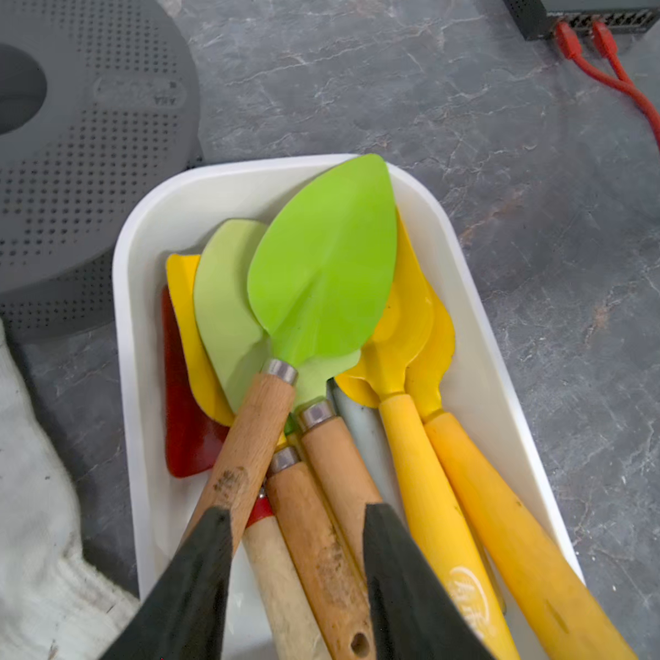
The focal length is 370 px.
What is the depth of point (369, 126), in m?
0.288
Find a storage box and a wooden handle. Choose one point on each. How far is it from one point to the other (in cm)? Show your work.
Storage box: pixel (174, 218), depth ≈ 17.3 cm
Wooden handle: pixel (574, 628), depth ≈ 13.1 cm
Gap in the image plane ≈ 21.5 cm
Depth gap = 17.3 - 13.1 = 4.2 cm
Distance = √(gap in the image plane² + depth gap²) = √(21.5² + 4.2²) = 21.9 cm
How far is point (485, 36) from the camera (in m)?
0.346
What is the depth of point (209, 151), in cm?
25.8
